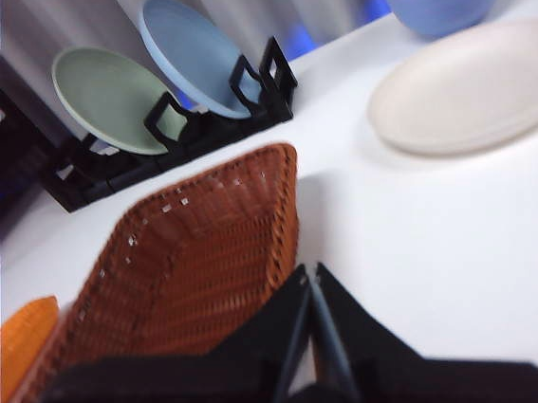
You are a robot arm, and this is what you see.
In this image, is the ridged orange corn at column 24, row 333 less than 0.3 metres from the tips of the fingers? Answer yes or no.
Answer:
No.
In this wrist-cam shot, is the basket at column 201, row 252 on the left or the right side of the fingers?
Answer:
Left.
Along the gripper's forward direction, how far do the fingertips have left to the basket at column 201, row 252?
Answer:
Approx. 27.8 centimetres.
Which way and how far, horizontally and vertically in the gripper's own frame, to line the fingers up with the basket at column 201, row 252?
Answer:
Left: 11.1 centimetres and down: 14.2 centimetres.
